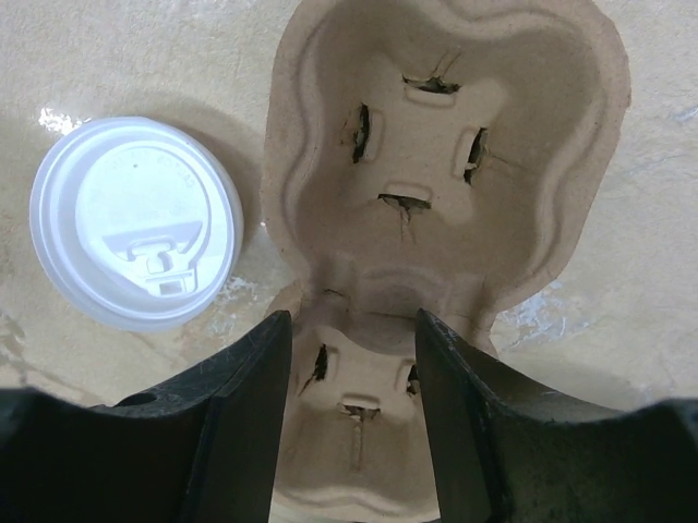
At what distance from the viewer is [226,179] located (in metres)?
0.19

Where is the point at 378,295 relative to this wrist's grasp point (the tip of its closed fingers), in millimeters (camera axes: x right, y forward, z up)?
(9, 0, 8)

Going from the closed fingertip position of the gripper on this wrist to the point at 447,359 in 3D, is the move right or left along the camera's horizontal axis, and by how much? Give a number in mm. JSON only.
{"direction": "right", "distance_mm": 22}

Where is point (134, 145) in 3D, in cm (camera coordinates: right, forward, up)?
(-9.7, 18.6, 5.4)

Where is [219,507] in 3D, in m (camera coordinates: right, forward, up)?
(-0.024, 0.073, -0.041)

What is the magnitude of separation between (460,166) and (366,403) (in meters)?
0.12

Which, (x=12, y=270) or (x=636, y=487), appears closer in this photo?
(x=636, y=487)

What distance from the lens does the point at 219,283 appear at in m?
0.20

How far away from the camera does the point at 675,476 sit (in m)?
0.03

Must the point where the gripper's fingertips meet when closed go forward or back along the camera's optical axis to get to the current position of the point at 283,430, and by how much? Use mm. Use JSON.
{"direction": "forward", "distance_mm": 41}

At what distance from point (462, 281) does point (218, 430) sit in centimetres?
10.6

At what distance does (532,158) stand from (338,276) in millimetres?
77

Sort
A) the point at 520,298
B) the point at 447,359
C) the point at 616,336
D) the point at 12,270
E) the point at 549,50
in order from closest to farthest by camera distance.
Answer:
the point at 447,359, the point at 549,50, the point at 520,298, the point at 12,270, the point at 616,336

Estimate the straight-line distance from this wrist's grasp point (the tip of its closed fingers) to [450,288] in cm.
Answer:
3.6

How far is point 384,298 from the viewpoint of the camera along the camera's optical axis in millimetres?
150

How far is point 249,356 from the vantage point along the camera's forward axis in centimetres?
10.0

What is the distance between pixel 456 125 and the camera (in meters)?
0.17

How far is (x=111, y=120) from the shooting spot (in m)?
0.18

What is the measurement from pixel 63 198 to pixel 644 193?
28.0 centimetres

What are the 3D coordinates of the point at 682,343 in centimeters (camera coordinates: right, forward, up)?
(19.4, 25.3, -4.5)

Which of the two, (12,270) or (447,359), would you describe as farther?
(12,270)

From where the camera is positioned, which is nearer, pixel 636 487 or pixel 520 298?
pixel 636 487

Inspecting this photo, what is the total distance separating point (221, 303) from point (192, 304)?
0.04 m

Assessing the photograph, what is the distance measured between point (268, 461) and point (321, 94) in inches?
4.03

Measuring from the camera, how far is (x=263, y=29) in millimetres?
184

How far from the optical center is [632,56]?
190 millimetres

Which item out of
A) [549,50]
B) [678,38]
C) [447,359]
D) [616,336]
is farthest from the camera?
[616,336]
